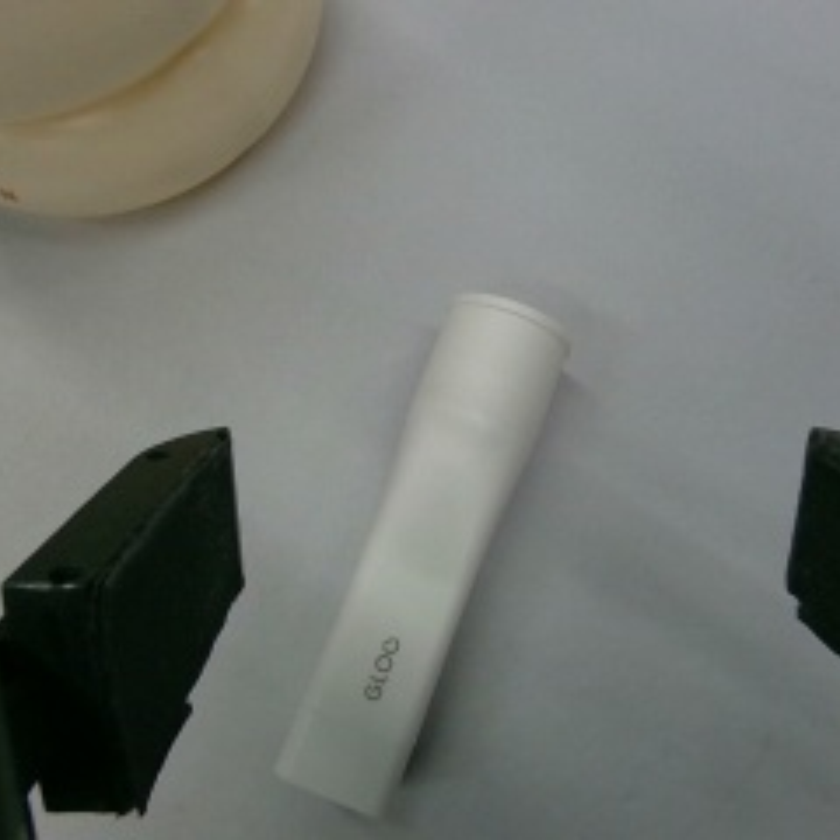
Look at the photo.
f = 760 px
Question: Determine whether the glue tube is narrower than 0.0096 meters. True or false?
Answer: false

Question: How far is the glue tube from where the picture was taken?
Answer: ~0.139 meters

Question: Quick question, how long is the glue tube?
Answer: ~0.095 meters

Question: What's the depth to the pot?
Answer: ~0.133 meters

